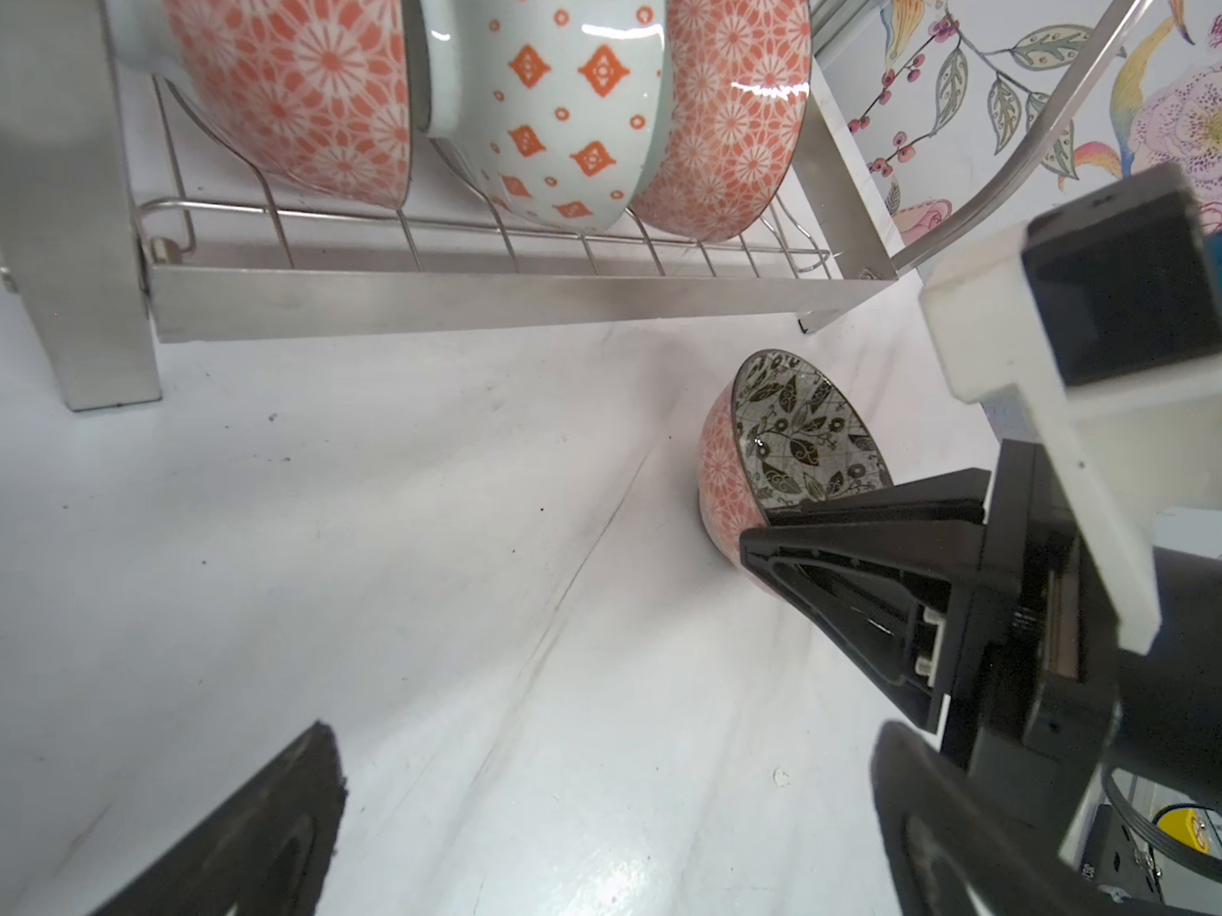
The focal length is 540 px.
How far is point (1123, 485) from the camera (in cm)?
11.7
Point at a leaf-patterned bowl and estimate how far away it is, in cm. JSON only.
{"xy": [786, 449], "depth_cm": 27.8}
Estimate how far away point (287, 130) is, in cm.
12.7
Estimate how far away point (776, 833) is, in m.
0.236
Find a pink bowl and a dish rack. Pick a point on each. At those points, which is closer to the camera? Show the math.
Pink bowl: pixel (290, 45), depth ≈ 11.2 cm
Dish rack: pixel (86, 149), depth ≈ 8.7 cm
Depths: 8.7 < 11.2
Closer: dish rack
